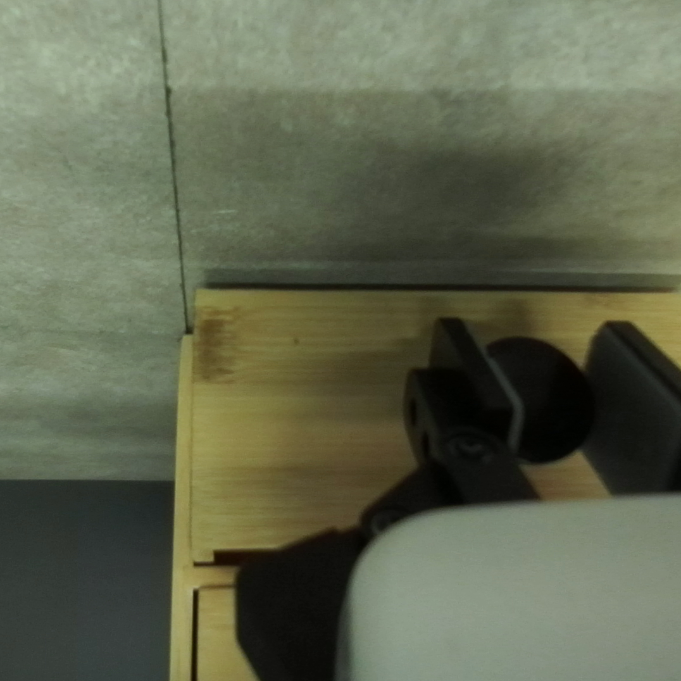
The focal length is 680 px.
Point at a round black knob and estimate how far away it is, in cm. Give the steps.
Pixel: (543, 405)
Edges: (529, 338), (564, 456)
Span in the image = √((564 - 529)² + (456 - 338)²) = 123 px
True span ≈ 2.9 cm
Depth = focal length · true span / span in the image = 680 · 2.9 / 123 = 16.0 cm
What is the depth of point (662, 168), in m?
0.153
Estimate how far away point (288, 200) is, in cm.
16.4
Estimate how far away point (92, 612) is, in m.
0.514
